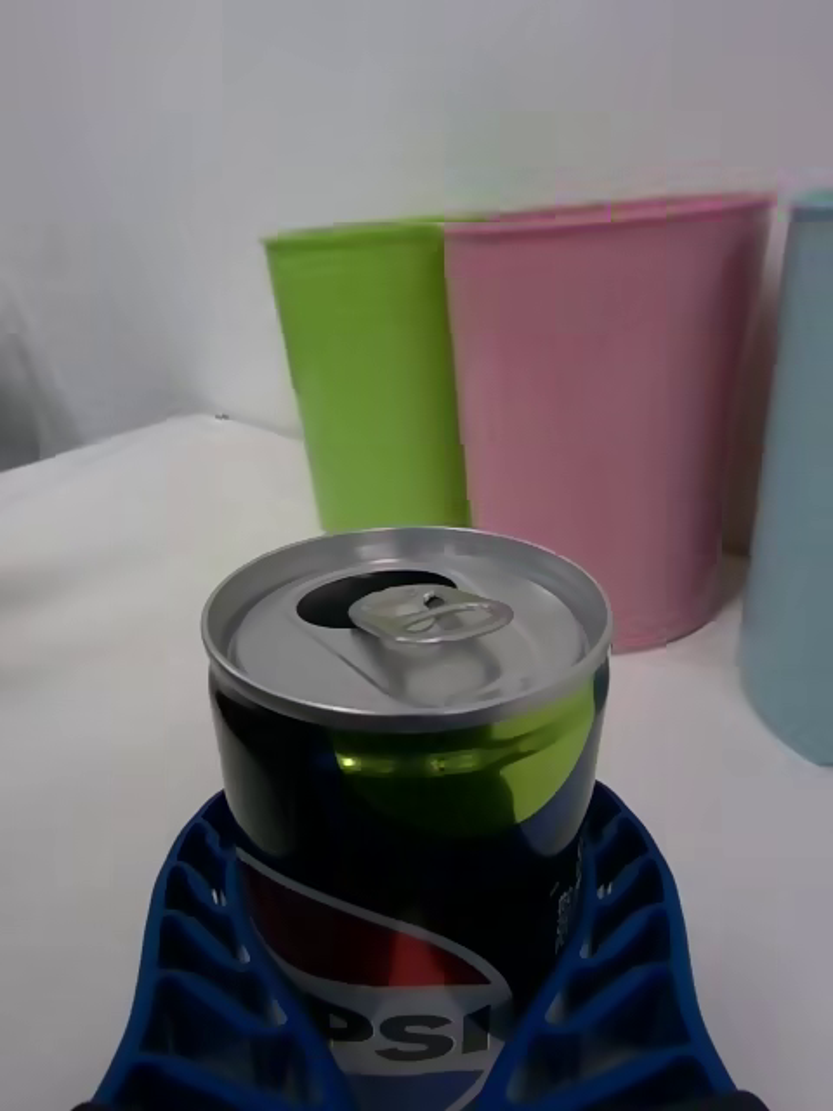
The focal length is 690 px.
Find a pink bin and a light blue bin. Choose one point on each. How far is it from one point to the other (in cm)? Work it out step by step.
Pink bin: at (597, 387), depth ≈ 30.8 cm
Light blue bin: at (788, 615), depth ≈ 28.8 cm
Offset in the image plane ≈ 12.7 cm
Depth offset = 30.8 − 28.8 = 2.0 cm
Total distance = √(offset in the image plane² + depth offset²) = √(12.7² + 2.0²) = 12.9 cm
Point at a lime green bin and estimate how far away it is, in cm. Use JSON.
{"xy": [365, 334], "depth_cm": 40.9}
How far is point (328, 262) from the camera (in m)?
0.39
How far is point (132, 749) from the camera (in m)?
0.35
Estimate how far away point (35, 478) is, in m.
0.77
